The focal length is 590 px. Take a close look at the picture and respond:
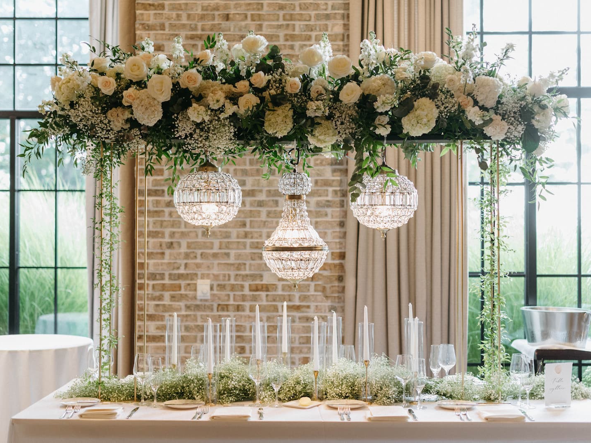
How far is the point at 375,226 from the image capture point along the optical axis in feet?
7.52

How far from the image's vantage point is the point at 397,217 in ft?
7.43

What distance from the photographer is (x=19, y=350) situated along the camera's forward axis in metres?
3.15

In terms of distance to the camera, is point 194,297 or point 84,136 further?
point 194,297

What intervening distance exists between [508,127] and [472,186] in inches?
75.6

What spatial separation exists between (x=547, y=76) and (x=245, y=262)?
6.96ft

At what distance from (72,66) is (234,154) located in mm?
702

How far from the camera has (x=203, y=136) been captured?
2201mm

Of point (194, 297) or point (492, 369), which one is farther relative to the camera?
point (194, 297)

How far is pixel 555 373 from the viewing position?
2.17 m

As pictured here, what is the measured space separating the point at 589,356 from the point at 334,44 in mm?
2371

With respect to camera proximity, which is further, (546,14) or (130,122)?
(546,14)

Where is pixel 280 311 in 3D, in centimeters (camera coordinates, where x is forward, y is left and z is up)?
(370, 9, -56)

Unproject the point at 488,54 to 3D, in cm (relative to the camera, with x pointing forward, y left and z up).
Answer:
(382, -123, 107)

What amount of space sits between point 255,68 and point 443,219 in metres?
1.95

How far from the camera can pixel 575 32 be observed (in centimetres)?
409

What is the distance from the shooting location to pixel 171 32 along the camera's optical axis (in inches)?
146

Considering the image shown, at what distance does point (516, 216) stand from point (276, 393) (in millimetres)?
2559

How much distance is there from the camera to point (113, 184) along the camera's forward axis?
3829 millimetres

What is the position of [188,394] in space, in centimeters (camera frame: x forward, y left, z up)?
(220, 40, -64)

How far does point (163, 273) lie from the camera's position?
3.71 meters
